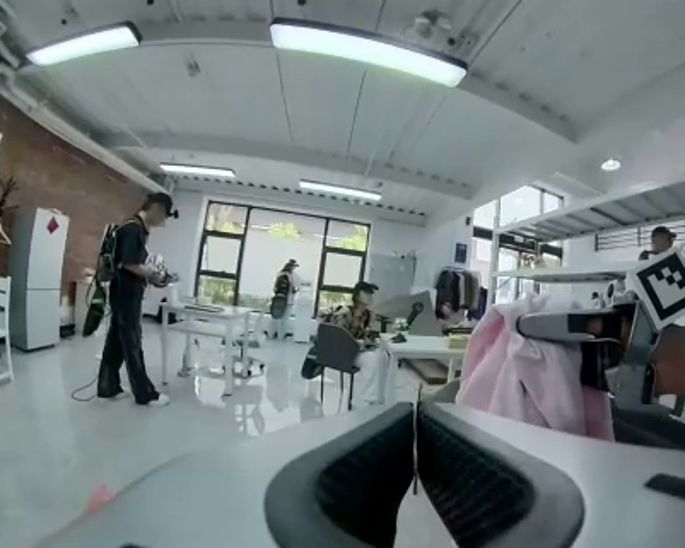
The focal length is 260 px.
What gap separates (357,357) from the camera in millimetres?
2422

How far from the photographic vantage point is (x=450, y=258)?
17.037 ft

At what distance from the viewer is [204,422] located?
2025 mm

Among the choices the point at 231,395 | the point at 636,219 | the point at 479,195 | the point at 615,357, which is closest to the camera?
the point at 615,357

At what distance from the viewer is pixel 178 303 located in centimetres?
276.9

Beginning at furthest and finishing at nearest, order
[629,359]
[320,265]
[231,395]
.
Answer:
[320,265]
[231,395]
[629,359]

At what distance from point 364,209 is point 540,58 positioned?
4.13 meters

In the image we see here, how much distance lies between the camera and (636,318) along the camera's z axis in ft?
0.44

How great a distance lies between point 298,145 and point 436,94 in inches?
84.85

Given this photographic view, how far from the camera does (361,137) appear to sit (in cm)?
308.4

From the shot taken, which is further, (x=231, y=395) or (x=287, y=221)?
(x=287, y=221)

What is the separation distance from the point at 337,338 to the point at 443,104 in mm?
2519

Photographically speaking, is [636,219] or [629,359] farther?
[636,219]

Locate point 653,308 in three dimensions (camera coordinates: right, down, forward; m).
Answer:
(0.270, 0.031, 0.122)

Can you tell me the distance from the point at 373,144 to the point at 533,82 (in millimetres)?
2071

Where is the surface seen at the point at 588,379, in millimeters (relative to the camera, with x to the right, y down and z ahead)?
(259, 120, 185)

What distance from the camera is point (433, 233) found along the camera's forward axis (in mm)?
5223

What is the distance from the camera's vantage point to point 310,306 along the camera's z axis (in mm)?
5248

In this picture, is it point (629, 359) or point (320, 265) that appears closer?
point (629, 359)

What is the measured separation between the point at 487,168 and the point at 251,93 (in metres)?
3.07

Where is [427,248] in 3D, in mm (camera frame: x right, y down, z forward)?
(1778, -555, 5203)

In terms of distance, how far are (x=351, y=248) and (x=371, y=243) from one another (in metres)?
0.43

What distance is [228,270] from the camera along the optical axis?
534.6 cm
